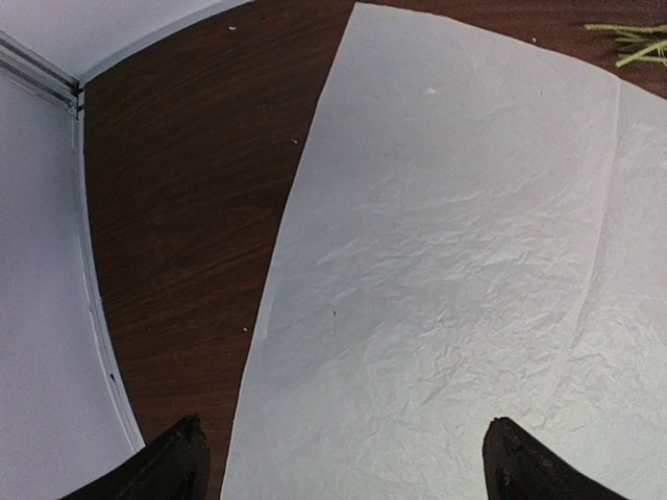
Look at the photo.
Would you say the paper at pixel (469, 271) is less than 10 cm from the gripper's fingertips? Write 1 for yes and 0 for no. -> 0
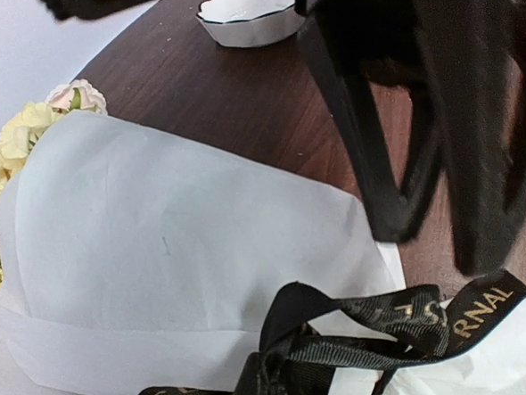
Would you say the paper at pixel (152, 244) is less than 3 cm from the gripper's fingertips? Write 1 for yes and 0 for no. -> 0
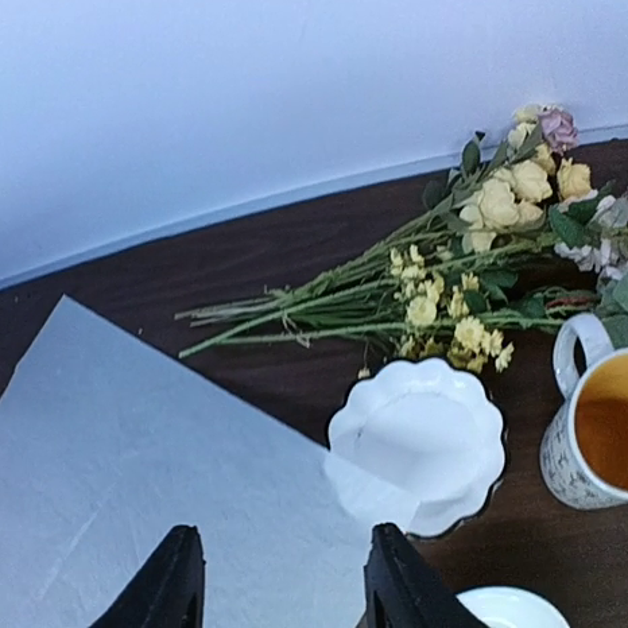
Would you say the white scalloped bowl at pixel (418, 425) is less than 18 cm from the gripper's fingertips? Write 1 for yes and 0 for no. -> 0
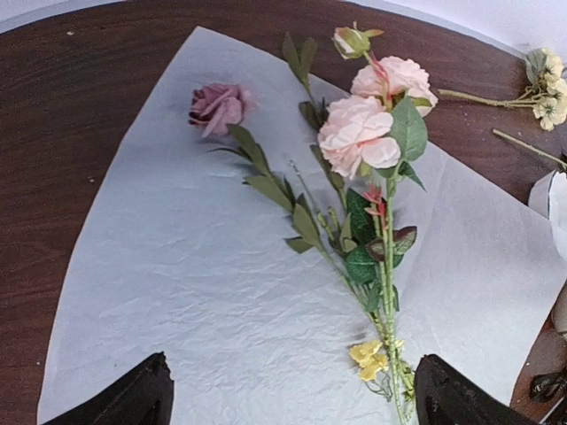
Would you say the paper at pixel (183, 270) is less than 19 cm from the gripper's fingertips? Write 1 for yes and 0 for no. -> 1
